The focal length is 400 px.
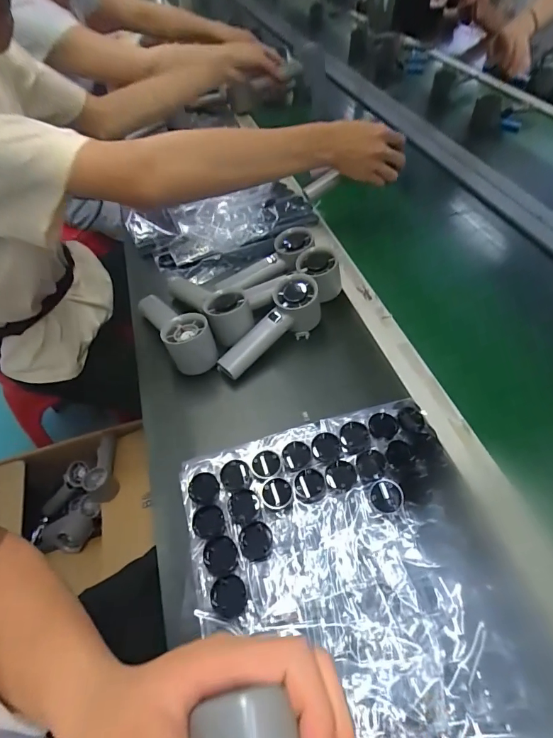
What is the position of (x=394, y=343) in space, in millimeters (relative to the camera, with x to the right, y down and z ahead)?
(150, -32, 506)

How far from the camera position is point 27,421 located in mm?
1003

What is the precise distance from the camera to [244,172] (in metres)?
0.518

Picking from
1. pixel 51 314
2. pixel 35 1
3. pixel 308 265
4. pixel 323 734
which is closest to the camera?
pixel 323 734

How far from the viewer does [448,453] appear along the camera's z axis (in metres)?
0.405

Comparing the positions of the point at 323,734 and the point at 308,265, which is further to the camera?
the point at 308,265

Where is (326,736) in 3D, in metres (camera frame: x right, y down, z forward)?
(0.021, 0.153, 0.166)

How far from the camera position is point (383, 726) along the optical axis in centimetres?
27.8

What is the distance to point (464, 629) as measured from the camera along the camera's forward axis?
310mm

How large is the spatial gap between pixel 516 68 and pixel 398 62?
1.800ft

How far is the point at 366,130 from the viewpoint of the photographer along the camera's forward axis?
557mm

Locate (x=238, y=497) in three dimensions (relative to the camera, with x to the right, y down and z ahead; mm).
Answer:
(-36, 122, 376)

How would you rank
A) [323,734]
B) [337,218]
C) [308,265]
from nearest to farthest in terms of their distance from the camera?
[323,734]
[308,265]
[337,218]

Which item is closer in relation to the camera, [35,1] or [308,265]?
[308,265]

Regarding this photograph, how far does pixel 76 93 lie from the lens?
2.302ft

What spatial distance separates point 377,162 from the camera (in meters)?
0.587

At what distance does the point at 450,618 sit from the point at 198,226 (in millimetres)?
620

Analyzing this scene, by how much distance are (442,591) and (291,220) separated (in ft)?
1.853

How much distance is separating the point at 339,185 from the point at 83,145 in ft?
1.226

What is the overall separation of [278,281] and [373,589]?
0.380 m

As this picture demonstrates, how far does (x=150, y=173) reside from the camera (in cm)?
45.2

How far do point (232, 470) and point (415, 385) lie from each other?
0.228 m

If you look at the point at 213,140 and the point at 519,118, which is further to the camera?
the point at 519,118
